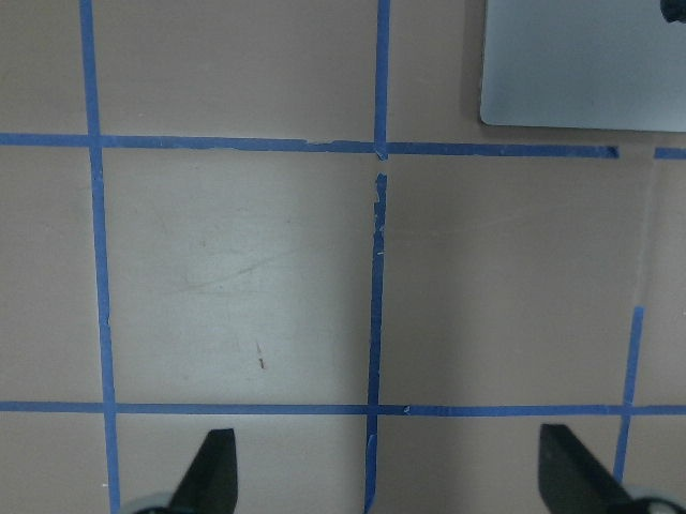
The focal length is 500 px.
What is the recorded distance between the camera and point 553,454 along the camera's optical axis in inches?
5.30

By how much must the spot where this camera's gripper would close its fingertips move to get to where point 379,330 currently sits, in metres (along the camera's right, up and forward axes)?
(0.019, -0.008, 0.294)

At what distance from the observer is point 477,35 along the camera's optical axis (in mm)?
412

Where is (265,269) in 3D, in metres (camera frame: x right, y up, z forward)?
(-0.072, -0.009, 0.442)

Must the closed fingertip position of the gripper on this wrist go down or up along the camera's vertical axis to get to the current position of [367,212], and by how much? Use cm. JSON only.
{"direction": "up", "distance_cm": 9.8}

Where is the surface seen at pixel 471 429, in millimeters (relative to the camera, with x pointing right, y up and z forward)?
(119, -163, 474)

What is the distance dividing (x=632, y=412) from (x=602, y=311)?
0.108 metres

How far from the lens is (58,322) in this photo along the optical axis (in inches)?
17.52

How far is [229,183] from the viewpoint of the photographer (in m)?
0.428

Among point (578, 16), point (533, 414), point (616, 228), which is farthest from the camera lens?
point (533, 414)

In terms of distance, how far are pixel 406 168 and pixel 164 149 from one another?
20.7cm

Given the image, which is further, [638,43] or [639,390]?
[639,390]

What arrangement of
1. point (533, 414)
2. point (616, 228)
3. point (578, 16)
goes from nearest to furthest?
point (578, 16) < point (616, 228) < point (533, 414)

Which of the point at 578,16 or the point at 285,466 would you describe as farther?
the point at 285,466

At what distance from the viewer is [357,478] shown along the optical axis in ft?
1.573

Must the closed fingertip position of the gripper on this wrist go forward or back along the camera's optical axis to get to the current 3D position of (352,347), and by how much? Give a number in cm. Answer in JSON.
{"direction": "forward", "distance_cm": 29.6}

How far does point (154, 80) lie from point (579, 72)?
35.1 centimetres

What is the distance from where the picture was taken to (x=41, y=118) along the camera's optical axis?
414 mm

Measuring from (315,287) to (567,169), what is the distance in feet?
0.799

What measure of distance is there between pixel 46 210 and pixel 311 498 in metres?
0.359

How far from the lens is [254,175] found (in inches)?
16.81

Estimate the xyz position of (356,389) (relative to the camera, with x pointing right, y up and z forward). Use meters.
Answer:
(0.010, -0.122, 0.464)

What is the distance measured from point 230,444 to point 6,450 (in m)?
0.452

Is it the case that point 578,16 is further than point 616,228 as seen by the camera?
No

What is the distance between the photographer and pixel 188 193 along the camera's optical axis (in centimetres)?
42.8

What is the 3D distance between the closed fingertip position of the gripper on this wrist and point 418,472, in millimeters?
357

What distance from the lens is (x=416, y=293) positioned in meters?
0.449
